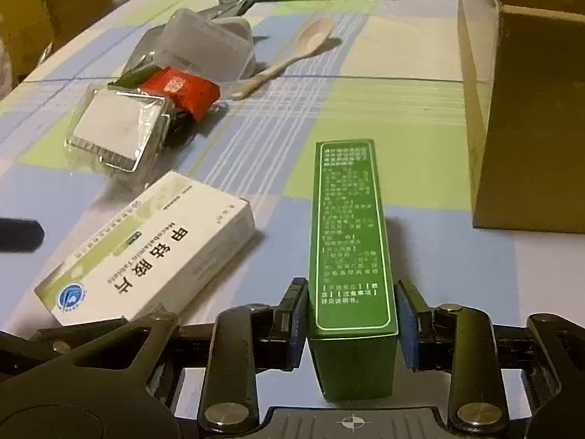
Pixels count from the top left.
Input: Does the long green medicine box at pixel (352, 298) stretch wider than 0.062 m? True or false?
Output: false
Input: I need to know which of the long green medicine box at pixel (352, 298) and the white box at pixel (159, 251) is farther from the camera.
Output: the white box
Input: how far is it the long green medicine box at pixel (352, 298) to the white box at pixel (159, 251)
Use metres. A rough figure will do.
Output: about 0.13 m
